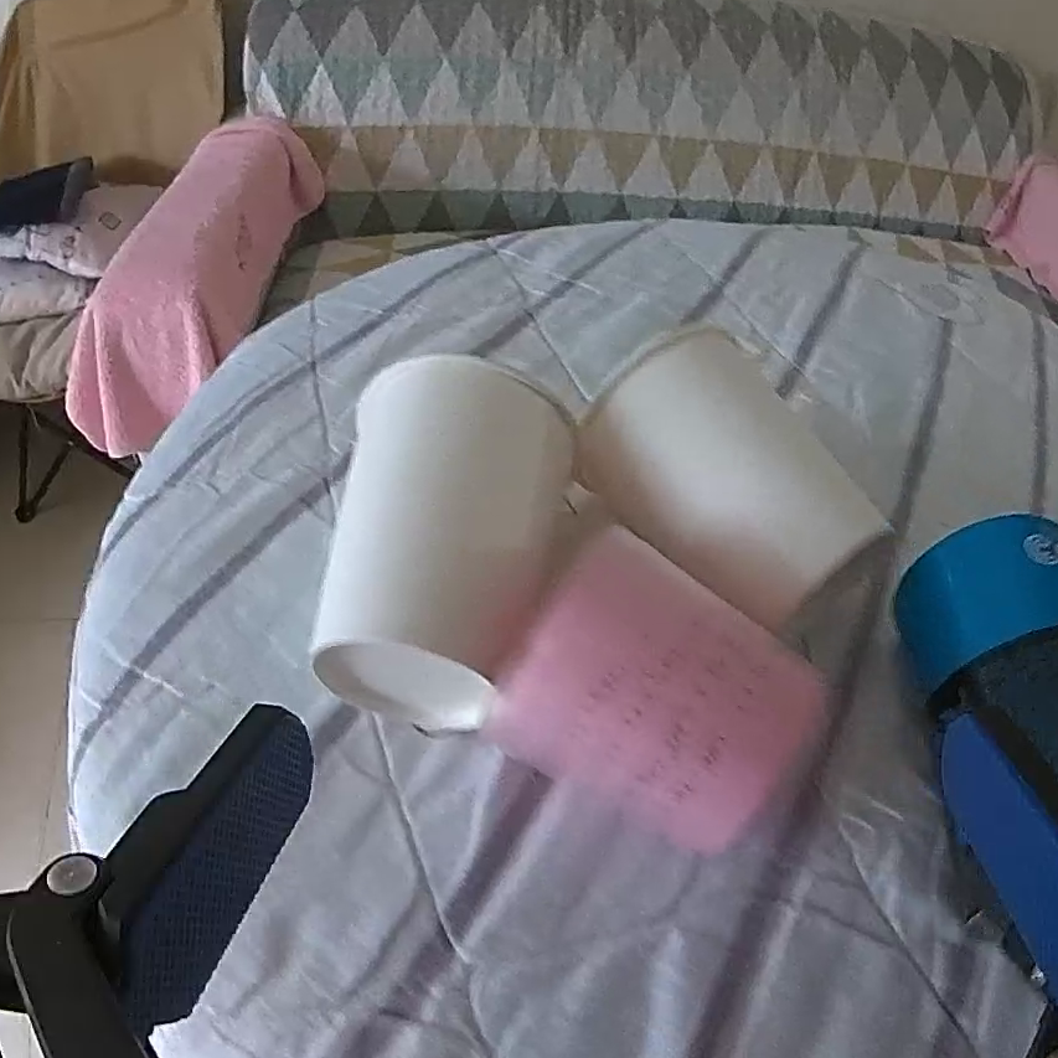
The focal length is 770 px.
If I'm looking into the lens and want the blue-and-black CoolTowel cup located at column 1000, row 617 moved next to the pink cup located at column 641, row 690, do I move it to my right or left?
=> right
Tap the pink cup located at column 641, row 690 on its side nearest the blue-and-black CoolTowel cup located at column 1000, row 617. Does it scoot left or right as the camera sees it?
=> left
